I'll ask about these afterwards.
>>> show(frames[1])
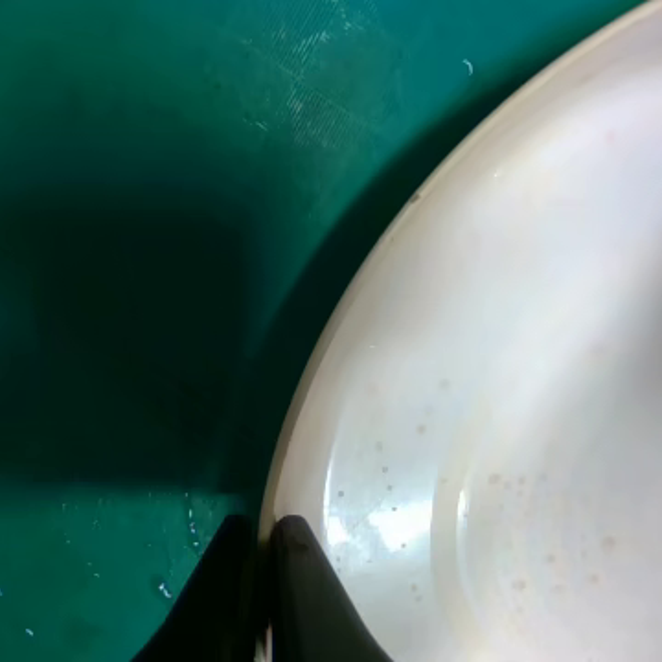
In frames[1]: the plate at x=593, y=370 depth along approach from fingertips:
0.9 in
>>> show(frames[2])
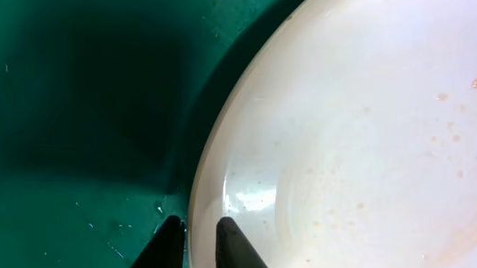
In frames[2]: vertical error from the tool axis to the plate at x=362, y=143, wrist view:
0.7 in up
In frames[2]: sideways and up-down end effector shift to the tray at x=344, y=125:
2.1 in to the right and 1.0 in up
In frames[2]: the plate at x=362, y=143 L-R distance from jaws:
2.4 in to the right
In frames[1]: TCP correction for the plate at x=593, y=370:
2.4 in to the right and 0.7 in up
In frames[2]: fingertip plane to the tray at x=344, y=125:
0.9 in
